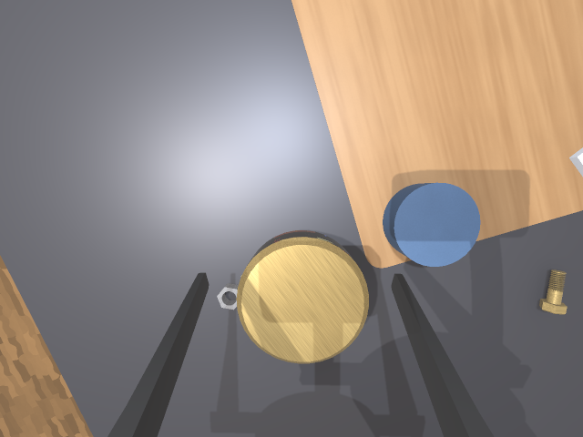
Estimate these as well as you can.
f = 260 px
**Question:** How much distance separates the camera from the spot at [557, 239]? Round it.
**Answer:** 19cm

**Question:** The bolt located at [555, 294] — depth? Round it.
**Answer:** 19cm

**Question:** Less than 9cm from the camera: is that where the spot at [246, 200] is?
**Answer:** no

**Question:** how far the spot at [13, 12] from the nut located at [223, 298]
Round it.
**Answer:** 25cm

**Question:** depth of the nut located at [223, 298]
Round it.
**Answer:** 20cm

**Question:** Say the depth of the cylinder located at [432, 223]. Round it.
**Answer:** 17cm

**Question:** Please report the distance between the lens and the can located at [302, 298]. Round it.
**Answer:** 16cm

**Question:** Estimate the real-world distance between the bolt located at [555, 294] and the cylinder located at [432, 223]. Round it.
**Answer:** 11cm

